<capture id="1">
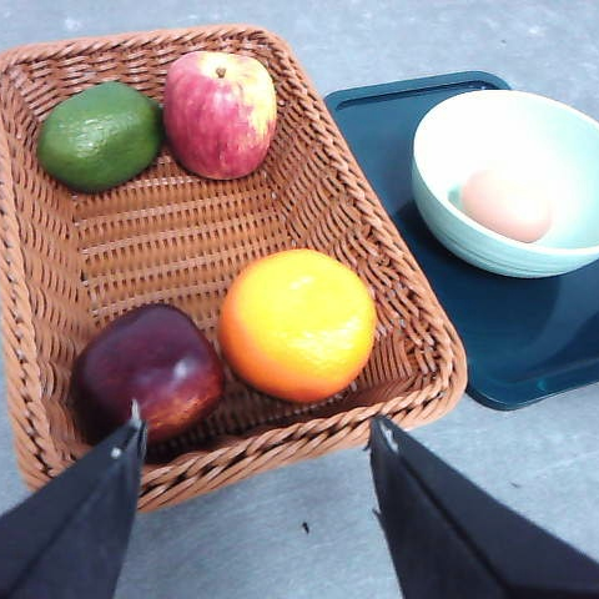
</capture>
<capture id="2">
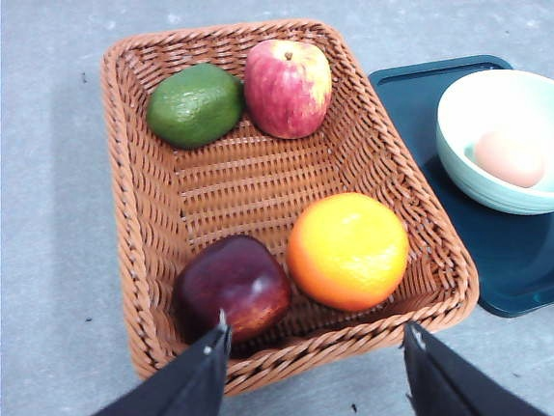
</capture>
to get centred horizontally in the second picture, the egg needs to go left.
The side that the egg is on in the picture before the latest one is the right.
